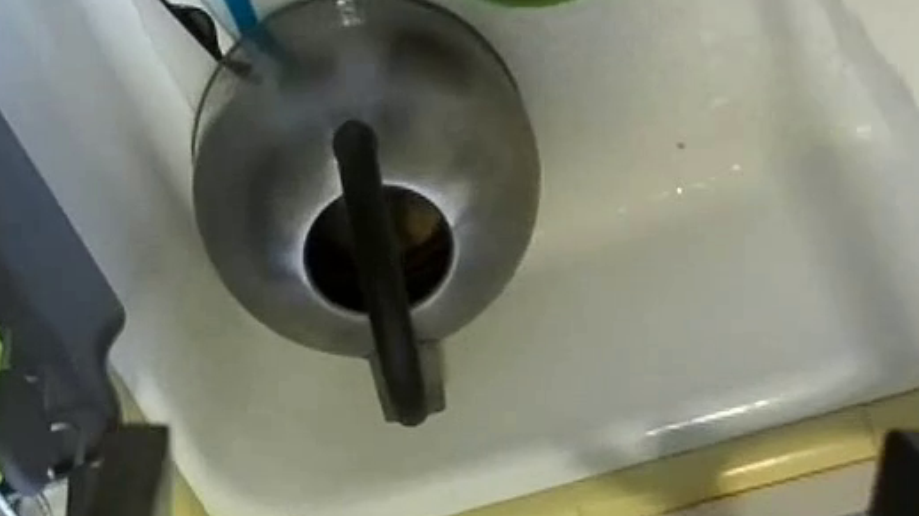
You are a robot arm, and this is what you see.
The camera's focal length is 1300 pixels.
- how wide the metal kettle is? No need to be exact.
- 19 centimetres
